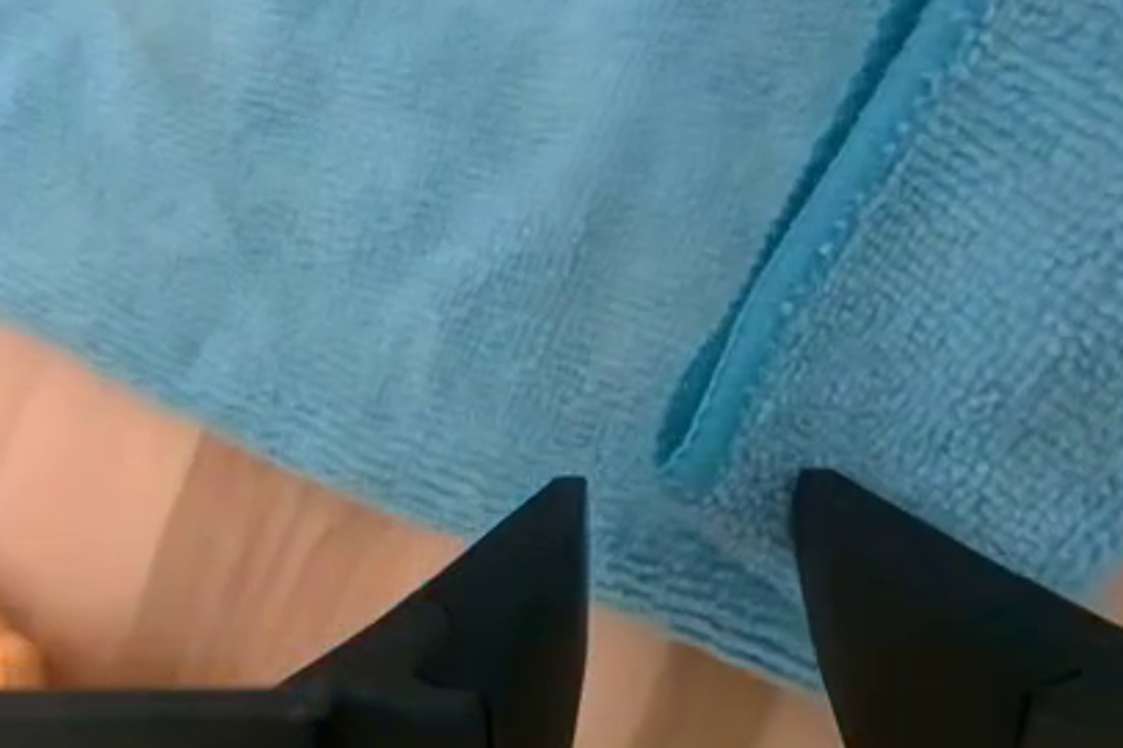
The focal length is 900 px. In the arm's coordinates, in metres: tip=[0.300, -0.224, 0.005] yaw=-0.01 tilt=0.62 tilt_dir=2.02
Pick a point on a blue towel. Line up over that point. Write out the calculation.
Blue towel: pixel (666, 172)
Where the gripper would land: (707, 513)
Offset right in the picture ≈ -0.005 m
Offset up in the picture ≈ 0.051 m
Picture right, in the arm's axes = (cos(yaw), sin(yaw)) = (cos(-0.01), sin(-0.01)) = (1.000, -0.010)
Picture up, in the arm's axes = (-sin(yaw), cos(yaw)) = (0.010, 1.000)
Move = offset right × picture right + offset up × picture up = -0.005 × (1.000, -0.010) + 0.051 × (0.010, 1.000) = (-0.004, 0.051) m
Target = tip + move = (0.300, -0.224) + (-0.004, 0.051) = (0.296, -0.173) m
Distance to move = √((-0.004)² + 0.051²) = 0.051 m
Lined up before the move (within 0.02 m)? 0.051 ≥ 0.02, so no
